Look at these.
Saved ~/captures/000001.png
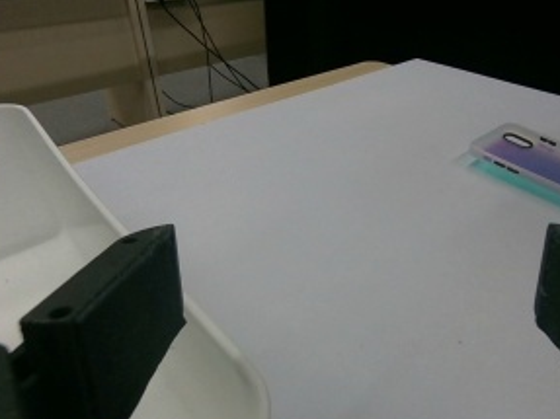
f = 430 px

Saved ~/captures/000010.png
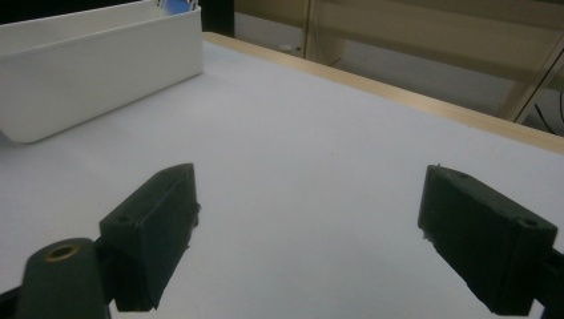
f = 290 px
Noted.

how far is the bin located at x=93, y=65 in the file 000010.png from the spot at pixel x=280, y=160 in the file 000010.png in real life 9.3 in
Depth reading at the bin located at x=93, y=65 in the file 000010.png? 12.7 in
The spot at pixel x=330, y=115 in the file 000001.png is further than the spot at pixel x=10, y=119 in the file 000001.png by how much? 8.6 in
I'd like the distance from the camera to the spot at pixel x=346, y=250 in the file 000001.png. 11.6 in
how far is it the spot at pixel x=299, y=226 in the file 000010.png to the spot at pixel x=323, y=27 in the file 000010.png 69.4 in
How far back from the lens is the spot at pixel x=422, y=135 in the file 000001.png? 17.6 in
